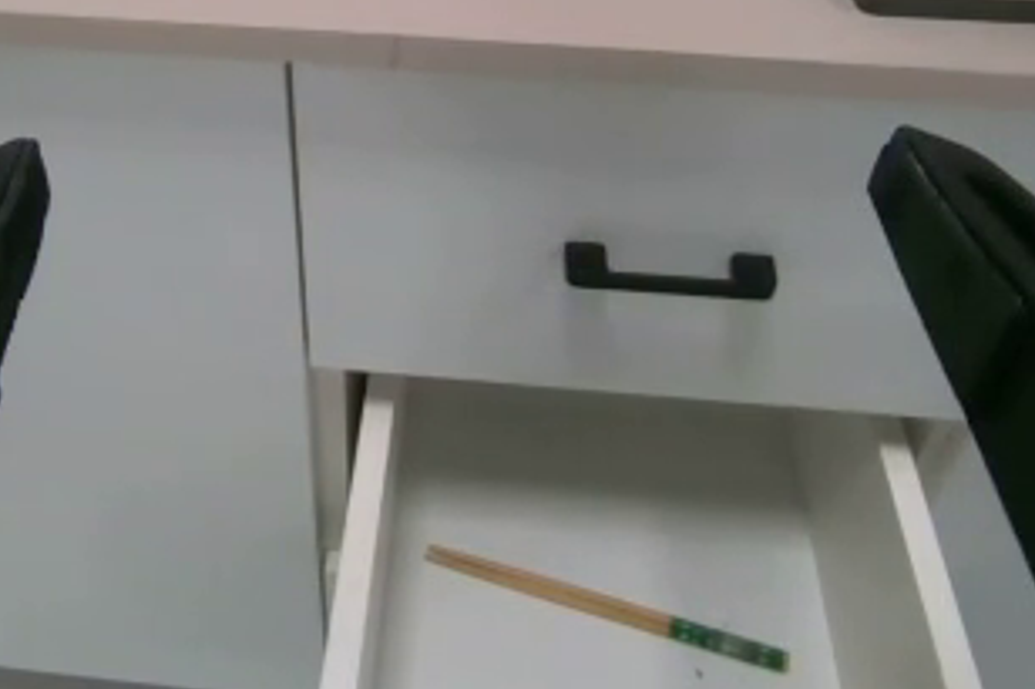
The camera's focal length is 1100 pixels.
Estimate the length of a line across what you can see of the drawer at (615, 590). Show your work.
Real size ~ 31.8 cm
Opposite edges: (341, 568), (960, 619)
Size in pixels = sqrt((960 - 341)**2 + (619 - 568)**2) = 621 px
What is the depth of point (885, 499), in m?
0.618
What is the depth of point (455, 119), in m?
0.491
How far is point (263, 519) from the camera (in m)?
0.712
